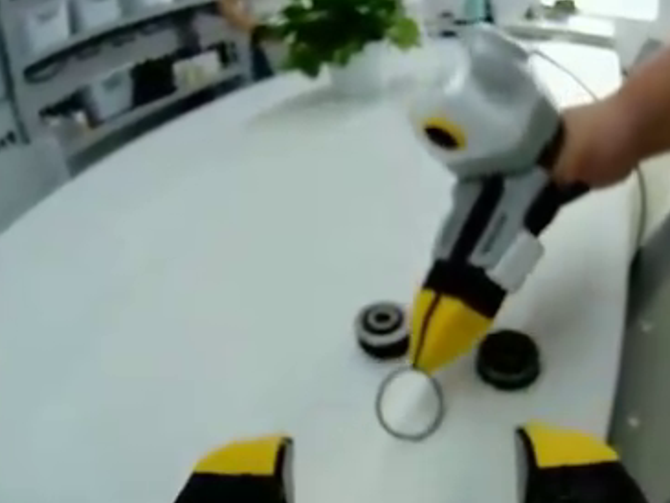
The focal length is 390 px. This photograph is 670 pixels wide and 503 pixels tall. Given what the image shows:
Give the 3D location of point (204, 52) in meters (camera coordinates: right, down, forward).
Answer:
(-0.972, -1.392, 2.413)

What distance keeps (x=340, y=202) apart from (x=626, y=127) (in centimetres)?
32.3

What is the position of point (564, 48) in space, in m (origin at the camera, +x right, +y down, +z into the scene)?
(0.940, -0.884, 1.289)

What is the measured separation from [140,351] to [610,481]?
1.164 ft

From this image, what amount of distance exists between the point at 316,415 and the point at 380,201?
271 mm

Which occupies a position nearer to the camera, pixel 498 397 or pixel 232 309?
pixel 498 397

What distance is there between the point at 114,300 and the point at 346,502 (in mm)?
337

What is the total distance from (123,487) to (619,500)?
288 millimetres

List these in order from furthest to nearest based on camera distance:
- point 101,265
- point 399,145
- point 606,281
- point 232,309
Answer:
1. point 399,145
2. point 101,265
3. point 232,309
4. point 606,281

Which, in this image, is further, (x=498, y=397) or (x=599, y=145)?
(x=498, y=397)

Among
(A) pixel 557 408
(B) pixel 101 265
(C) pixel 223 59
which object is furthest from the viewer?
(C) pixel 223 59

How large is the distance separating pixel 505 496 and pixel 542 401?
0.069 m

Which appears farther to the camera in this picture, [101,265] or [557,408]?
[101,265]

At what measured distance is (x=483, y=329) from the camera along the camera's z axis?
0.201m

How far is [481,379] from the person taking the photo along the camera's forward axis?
0.759 ft

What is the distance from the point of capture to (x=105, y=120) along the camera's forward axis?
6.256ft

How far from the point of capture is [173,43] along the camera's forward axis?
92.48 inches

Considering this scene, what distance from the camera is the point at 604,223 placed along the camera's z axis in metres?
0.333

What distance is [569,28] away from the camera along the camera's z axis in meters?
2.621

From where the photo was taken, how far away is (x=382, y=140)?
0.606m

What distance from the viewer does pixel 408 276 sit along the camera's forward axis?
332 millimetres

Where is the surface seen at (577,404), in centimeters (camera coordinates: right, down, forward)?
(14.9, 9.8, 19.7)

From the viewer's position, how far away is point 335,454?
21.4cm
